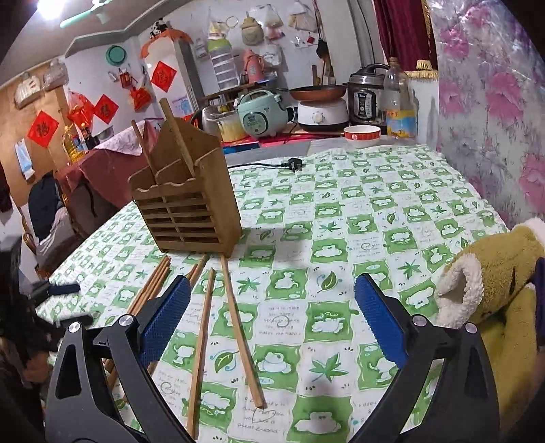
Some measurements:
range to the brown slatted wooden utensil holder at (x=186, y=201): 25.1 cm
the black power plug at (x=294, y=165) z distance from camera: 50.5 cm
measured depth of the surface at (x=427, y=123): 57.7 cm
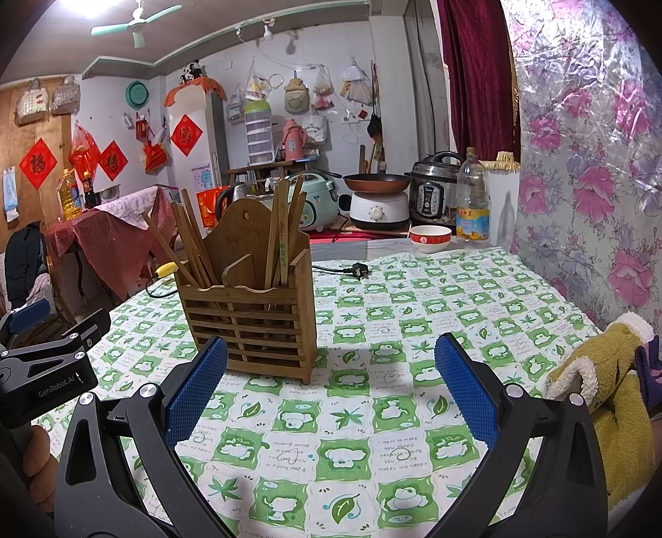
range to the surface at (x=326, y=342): 33.2 cm
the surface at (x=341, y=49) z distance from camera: 180.5 cm
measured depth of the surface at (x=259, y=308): 24.3 cm
